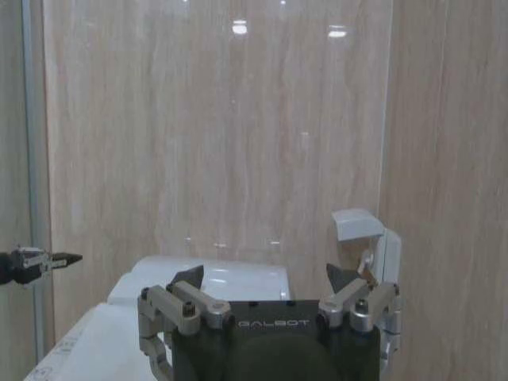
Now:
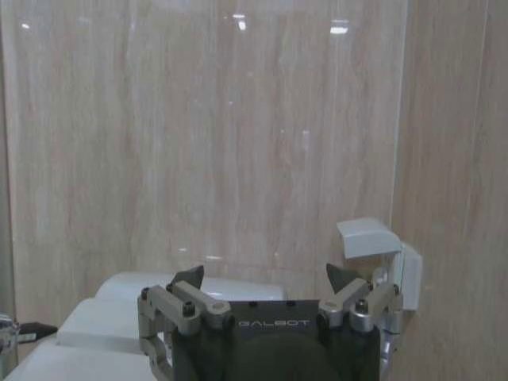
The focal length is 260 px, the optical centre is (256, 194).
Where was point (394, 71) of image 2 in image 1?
[380, 84]
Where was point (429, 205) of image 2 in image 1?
[406, 196]
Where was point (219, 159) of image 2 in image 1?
[231, 159]
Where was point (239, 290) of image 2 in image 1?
[250, 268]
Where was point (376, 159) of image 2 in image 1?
[365, 159]
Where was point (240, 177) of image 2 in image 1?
[249, 174]
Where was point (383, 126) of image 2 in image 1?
[371, 131]
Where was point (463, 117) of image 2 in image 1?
[430, 125]
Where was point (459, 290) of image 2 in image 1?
[426, 261]
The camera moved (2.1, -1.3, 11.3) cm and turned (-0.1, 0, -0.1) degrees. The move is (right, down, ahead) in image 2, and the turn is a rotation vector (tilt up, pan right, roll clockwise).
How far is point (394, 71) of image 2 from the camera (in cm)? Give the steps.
In image 1: (380, 84)
Lens distortion: small, but non-square pixels can throw off triangulation
Estimated depth ≈ 63.1 cm
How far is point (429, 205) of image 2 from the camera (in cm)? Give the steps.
In image 1: (406, 196)
Lens distortion: small
Corrected for the turn = (406, 196) rotated by (0.1, 0, 0.1) degrees = (406, 196)
Parallax in x = 406 − 429 = -23 px
Pixels from centre = 406 − 256 = 150 px
Depth = (focal length × move right − pixels from centre × move ahead) ÷ parallax = (260 × 2.1 − 150 × 11.3) ÷ (-23) = (546 − 1695) ÷ (-23) = -1149 ÷ (-23) = 50.0 cm
